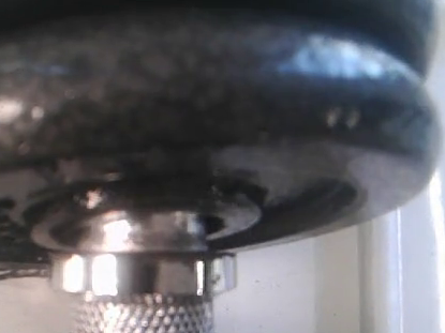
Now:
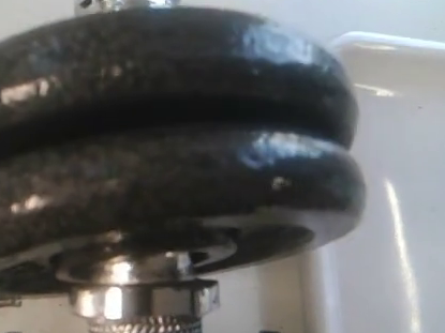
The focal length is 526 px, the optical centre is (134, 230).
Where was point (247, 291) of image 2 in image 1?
[288, 278]
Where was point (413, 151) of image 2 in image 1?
out of view
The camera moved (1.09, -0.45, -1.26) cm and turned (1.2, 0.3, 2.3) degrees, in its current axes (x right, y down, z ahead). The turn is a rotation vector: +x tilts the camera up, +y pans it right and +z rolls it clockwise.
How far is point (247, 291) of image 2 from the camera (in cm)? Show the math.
In image 1: (288, 278)
Lens distortion: small
Corrected for the turn = (288, 278) rotated by (-1.2, -0.3, -2.3) degrees = (287, 283)
Parallax in x = 287 - 247 = 40 px
Pixels from centre = 287 - 134 = 153 px
Depth = (focal length * move right - pixels from centre * move ahead) / parallax = (526 * 1.09 - 153 * (-1.26)) / 40 = (573.34 - (-192.78)) / 40 = 766.12 / 40 = 19.2 cm
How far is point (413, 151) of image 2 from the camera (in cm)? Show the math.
In image 1: out of view, so can't triangulate
Depth by eye ≈ 23.2 cm
